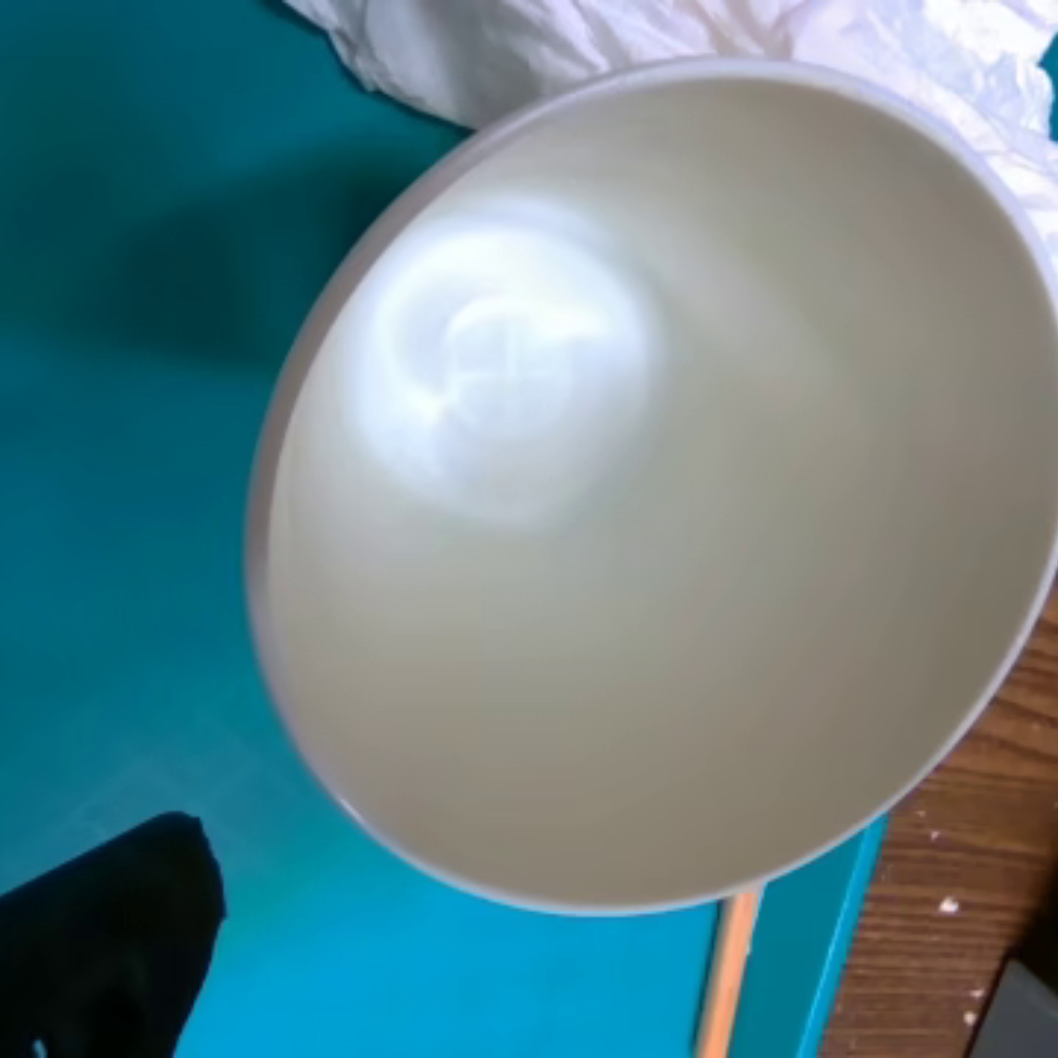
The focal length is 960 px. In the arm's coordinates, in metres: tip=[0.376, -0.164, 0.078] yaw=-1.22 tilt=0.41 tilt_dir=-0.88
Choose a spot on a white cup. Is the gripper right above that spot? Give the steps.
White cup: at (671, 504)
Going straight down, the gripper lands at: (663, 868)
Gap right in the picture: about 0.017 m
Gap up in the picture: about 0.024 m
Picture right, in the arm's axes = (cos(yaw), sin(yaw)) = (cos(-1.22), sin(-1.22)) = (0.344, -0.939)
Picture up, in the arm's axes = (-sin(yaw), cos(yaw)) = (0.939, 0.344)
Move = gap right * picture right + gap up * picture up = 0.017 * (0.344, -0.939) + 0.024 * (0.939, 0.344) = (0.028, -0.008) m
Goal = tip + move = (0.376, -0.164) + (0.028, -0.008) = (0.404, -0.172) m
Length of the move = sqrt(0.028^2 + (-0.008)^2) = 0.029 m
Lined up (within 0.02 m)? 0.029 >= 0.02, so no
